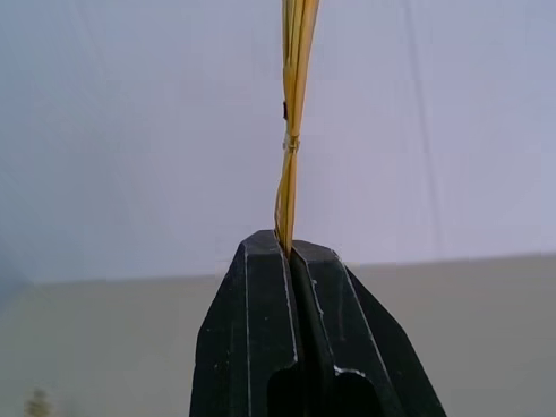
> If you stretched a string from the surface at (266, 314) straight to the surface at (261, 331), how long would it be?
~0.3 cm.
> Which sits in front relative to the camera, the surface at (405, 197) or the surface at (481, 25)?
The surface at (481, 25).
> In three-dimensional space, how far apart are the surface at (203, 330) and the surface at (405, 197)?
~55.3 cm.
> Between the surface at (404, 167) and the surface at (366, 204), how far is it?
~7.1 cm.
> distance camera the surface at (261, 331)
~6.2 cm.
